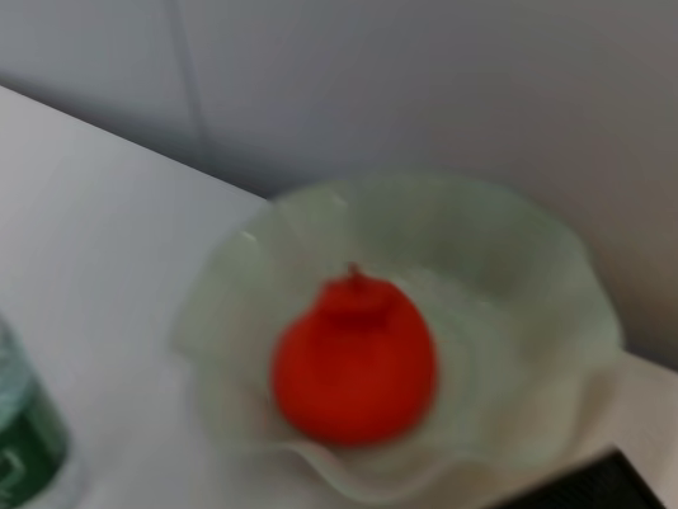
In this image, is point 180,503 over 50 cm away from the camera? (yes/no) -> No
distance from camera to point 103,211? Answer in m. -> 0.557 m
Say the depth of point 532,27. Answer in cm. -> 37.0 cm
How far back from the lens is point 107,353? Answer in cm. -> 46.0 cm
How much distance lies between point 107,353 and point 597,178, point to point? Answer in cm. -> 29.6 cm
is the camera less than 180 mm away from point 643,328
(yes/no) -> No
